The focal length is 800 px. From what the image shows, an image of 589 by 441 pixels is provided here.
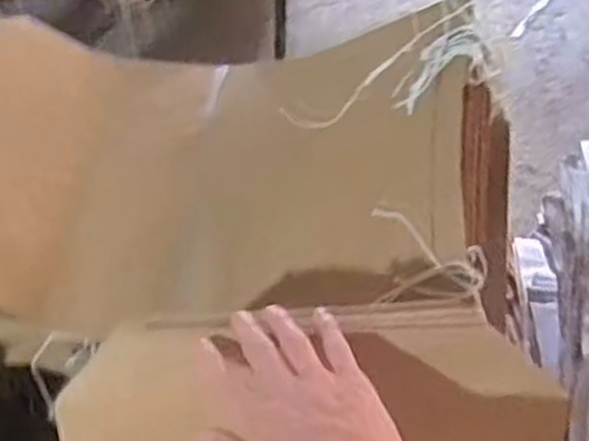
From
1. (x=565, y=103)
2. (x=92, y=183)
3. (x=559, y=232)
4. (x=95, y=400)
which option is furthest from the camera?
(x=565, y=103)

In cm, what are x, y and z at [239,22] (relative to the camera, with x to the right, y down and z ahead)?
(-15.1, -53.0, 219.9)

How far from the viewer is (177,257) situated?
876 millimetres

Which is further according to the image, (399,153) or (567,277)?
(567,277)

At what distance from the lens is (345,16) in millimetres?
2356

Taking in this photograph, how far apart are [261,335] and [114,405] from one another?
0.456 feet

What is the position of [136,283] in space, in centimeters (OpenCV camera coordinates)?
(-17.0, 6.8, 85.5)

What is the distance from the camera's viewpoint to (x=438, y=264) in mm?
744

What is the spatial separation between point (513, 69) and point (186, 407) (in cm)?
184.4

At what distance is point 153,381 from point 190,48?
1752 mm

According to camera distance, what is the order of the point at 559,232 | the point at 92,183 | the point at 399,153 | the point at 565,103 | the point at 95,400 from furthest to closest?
the point at 565,103, the point at 559,232, the point at 92,183, the point at 399,153, the point at 95,400

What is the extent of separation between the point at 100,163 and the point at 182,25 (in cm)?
135.3

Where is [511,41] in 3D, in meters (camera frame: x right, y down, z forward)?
(0.589, -0.486, 2.292)

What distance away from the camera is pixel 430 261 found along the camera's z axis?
751mm

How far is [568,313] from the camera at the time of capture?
92.8 centimetres

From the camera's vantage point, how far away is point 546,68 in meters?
2.23

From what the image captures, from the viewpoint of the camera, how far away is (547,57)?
2256 mm

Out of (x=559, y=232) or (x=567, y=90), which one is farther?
(x=567, y=90)

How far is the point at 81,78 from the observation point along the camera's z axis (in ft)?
3.16

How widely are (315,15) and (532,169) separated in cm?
78.4

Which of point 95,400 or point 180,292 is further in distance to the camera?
point 180,292

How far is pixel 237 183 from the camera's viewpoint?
0.91m

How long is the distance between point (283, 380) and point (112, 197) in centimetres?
45.3
